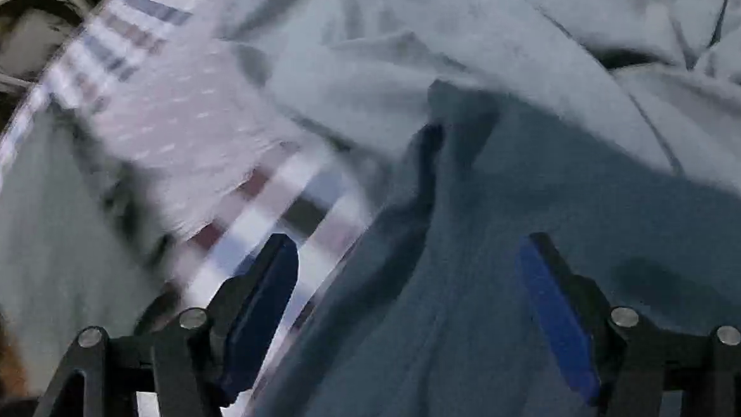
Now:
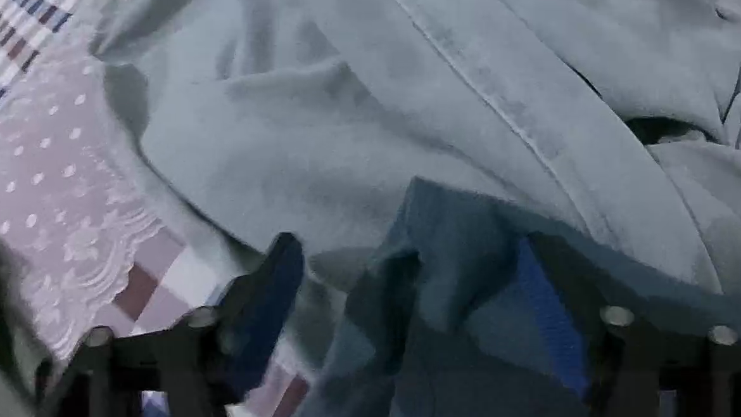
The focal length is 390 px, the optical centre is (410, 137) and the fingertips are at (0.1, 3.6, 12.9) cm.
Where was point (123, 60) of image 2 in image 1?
[246, 42]
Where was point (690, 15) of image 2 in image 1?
out of view
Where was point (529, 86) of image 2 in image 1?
[523, 36]
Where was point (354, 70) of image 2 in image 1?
[417, 34]
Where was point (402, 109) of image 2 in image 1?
[445, 53]
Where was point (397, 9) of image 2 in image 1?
out of view
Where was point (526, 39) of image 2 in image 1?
[525, 8]
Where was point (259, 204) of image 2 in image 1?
[354, 117]
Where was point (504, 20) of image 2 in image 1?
out of view
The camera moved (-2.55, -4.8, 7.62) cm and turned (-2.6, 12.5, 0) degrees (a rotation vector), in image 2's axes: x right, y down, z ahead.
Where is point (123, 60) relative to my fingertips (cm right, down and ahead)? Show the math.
In image 1: (246, 42)
Lens distortion: too large to triangulate
Depth by eye ≈ 20.3 cm
Right of the camera ≈ -19.0 cm
Down from the camera ≈ -5.1 cm
Offset = (right, down, depth) - fingertips = (-19.0, -5.1, 20.3) - (0.1, 3.6, 12.9) = (-19.1, -8.7, 7.4) cm
Is that point where the fingertips would close? no
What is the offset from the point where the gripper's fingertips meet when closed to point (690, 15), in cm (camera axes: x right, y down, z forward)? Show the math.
In image 1: out of view, so can't triangulate
Depth by eye ≈ 16.8 cm
Right of the camera ≈ 15.6 cm
Down from the camera ≈ -6.8 cm
Offset = (right, down, depth) - fingertips = (15.6, -6.8, 16.8) - (0.1, 3.6, 12.9) = (15.5, -10.4, 3.9) cm
Is that point where the fingertips would close? no
